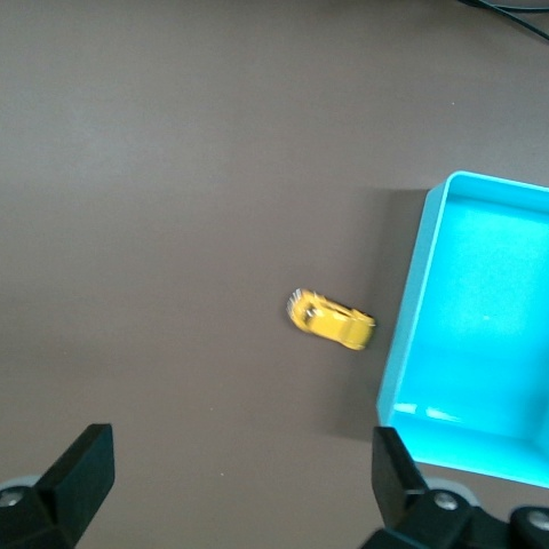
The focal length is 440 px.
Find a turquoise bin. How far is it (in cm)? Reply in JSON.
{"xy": [406, 343], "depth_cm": 47.3}
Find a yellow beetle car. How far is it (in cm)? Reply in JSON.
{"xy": [331, 323], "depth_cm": 55.9}
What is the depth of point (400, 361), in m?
0.493
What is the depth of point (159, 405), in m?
0.607
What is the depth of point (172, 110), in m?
0.561
